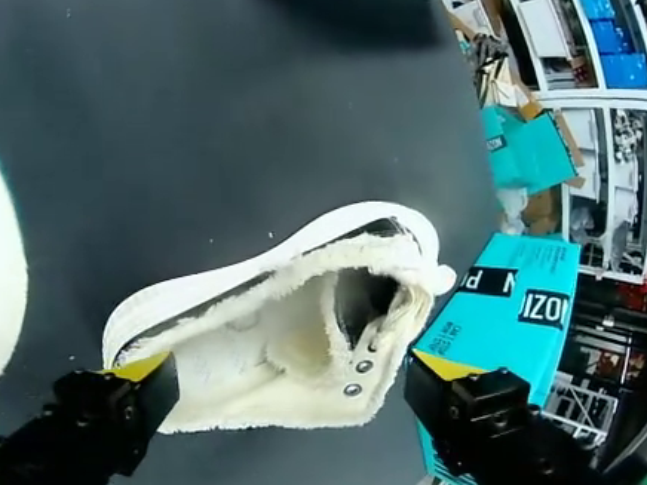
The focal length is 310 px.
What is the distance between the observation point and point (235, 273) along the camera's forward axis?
7.53 inches

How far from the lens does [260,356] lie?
0.19m

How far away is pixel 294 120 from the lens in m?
0.21

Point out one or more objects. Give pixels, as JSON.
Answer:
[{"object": "shoe", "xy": [279, 325]}]

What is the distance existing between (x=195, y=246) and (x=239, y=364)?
78 mm

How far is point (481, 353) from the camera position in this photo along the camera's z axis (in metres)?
0.29

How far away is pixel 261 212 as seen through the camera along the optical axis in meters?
0.20

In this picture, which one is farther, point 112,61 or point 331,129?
point 331,129

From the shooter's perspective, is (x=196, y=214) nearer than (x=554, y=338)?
Yes

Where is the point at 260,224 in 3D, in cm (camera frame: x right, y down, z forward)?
(-4.2, -1.2, 20.5)

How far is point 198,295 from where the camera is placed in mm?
168

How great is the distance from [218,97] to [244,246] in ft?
0.33

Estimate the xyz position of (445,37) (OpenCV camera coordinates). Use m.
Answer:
(0.178, -0.283, 0.343)

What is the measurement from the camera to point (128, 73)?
0.14 meters

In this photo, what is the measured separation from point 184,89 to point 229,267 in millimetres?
117

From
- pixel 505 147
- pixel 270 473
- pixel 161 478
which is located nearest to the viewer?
pixel 161 478

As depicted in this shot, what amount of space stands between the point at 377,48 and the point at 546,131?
157.5 centimetres

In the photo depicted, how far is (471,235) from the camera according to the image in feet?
1.35
